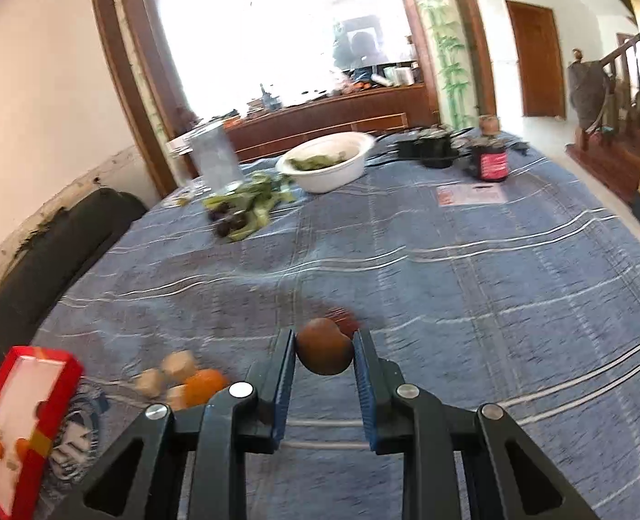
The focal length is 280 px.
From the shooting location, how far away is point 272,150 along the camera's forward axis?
1.11 metres

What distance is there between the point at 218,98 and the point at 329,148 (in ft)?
3.79

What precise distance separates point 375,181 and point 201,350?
0.32 m

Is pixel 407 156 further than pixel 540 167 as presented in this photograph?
Yes

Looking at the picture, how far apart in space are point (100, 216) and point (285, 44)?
1.16 meters

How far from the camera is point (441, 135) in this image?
0.37m

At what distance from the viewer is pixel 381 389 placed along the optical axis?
0.248ft

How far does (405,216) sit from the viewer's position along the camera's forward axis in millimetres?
304

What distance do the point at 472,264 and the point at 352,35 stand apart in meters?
1.19

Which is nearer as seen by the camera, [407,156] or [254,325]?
[254,325]

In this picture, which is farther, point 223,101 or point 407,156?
point 223,101

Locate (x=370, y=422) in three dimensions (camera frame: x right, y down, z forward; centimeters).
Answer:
(1.4, 4.6, 6.9)

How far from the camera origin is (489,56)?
2.316 feet

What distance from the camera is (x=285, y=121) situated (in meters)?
1.04

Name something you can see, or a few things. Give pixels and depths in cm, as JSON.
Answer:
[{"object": "brown-red fruit", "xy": [325, 351], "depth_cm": 11.1}]

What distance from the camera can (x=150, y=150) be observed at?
1318mm

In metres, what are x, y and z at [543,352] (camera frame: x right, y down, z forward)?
(0.145, 0.059, 0.133)

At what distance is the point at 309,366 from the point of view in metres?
0.11
